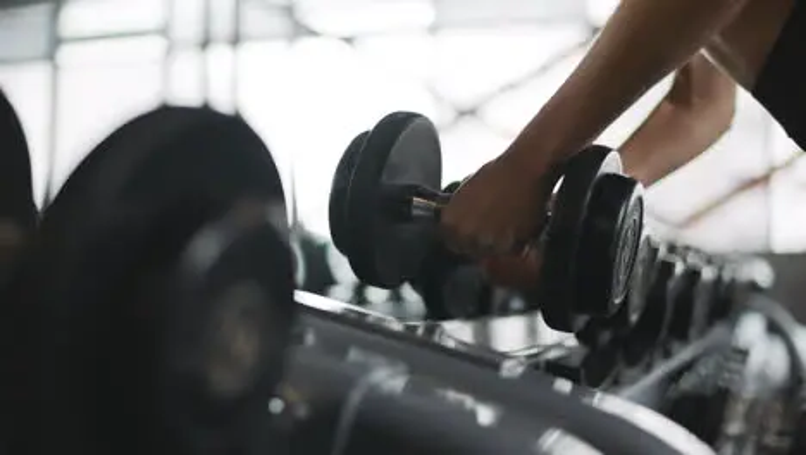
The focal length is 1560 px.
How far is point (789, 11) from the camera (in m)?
1.35
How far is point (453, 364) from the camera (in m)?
1.41
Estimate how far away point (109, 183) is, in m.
1.01
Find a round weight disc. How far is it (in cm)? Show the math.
Location: (570, 236)
Endpoints: (553, 328), (589, 147)
Apparent size = √((589 − 553)² + (328 − 147)²) = 185 px
Physical size ≈ 15.4 cm
Depth = focal length × physical size / apparent size = 1560 × 15.4 / 185 = 129.9 cm
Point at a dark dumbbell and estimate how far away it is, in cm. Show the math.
Location: (417, 202)
Endpoints: (334, 188), (634, 250)
Apparent size = √((634 − 334)² + (250 − 188)²) = 306 px
Physical size ≈ 28.1 cm
Depth = focal length × physical size / apparent size = 1560 × 28.1 / 306 = 143.3 cm
